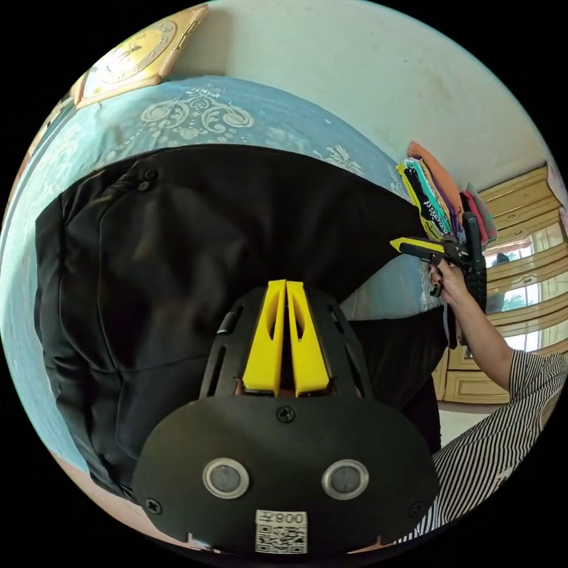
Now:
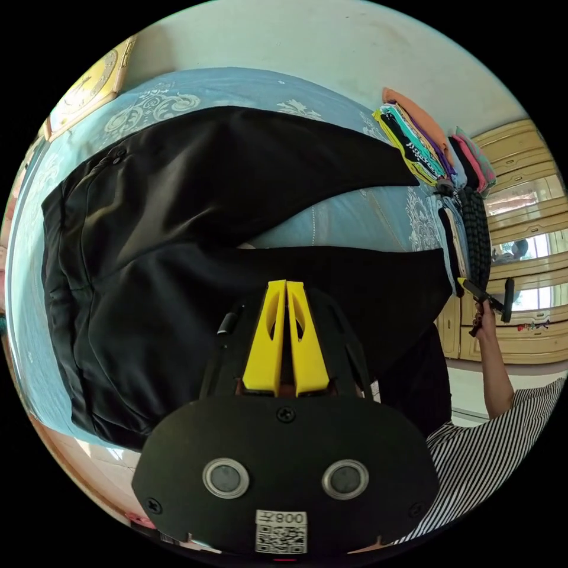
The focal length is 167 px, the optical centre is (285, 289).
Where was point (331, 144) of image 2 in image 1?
[373, 205]
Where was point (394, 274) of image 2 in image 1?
[408, 336]
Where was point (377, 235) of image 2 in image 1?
[398, 301]
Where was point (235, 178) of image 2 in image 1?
[299, 236]
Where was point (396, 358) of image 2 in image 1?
[400, 409]
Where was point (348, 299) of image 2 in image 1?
[376, 363]
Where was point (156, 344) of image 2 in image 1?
hidden
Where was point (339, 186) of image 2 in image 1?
[377, 253]
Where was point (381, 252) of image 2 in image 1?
[401, 318]
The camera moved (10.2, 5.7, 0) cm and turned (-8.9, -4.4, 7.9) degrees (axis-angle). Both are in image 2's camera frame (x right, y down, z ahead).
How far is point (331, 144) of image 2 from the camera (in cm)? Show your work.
In image 1: (373, 205)
Lens distortion: too large to triangulate
Depth by eye: about 30.2 cm
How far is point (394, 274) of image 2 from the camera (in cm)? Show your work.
In image 1: (408, 336)
Lens distortion: too large to triangulate
Depth by eye: about 33.8 cm
